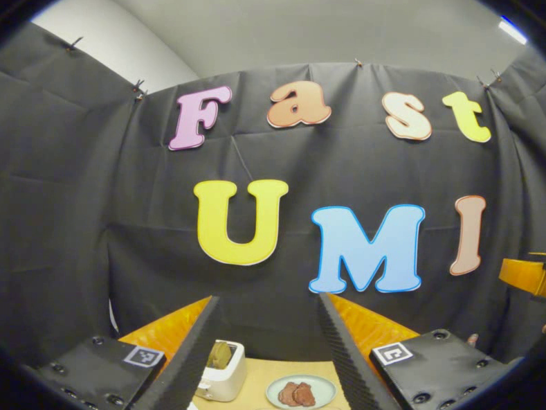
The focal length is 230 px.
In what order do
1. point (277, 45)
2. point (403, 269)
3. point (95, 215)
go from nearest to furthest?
1. point (403, 269)
2. point (95, 215)
3. point (277, 45)

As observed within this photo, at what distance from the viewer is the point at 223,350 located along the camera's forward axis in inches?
20.26

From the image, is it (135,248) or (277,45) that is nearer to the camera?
(135,248)

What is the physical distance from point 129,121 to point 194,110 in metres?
0.440

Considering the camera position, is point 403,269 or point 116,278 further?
point 116,278

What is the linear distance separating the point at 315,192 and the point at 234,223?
30.0 centimetres

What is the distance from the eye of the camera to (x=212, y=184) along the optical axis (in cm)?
79.7

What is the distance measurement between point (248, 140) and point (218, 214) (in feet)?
1.101

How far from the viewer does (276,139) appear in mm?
784

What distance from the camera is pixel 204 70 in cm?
208.4

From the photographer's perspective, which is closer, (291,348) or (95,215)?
(291,348)

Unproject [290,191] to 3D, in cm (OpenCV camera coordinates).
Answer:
(6.0, -5.1, 73.5)

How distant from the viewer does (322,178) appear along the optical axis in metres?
0.714

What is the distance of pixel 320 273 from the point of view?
0.664m

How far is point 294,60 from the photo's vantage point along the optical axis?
73.28 inches

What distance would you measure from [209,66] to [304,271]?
8.538ft

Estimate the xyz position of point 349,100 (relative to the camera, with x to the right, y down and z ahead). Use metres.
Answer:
(0.305, -0.465, 0.741)

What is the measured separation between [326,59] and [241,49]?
35.38 inches

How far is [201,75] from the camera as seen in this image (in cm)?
218.5

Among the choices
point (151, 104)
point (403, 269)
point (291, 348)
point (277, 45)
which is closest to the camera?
point (403, 269)

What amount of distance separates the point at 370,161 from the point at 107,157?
115.4 centimetres

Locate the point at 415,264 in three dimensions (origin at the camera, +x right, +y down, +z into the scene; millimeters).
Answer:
(460, 219, 581)

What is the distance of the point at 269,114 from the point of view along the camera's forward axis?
0.814 meters
